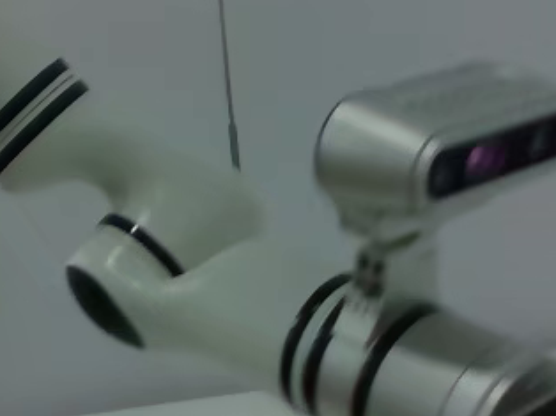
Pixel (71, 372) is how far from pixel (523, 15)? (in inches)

16.7

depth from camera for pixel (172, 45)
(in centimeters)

77.2

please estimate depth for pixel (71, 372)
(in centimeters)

79.8

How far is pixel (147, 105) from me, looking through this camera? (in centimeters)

77.5

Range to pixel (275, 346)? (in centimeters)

39.8

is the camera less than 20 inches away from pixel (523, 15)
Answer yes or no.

No

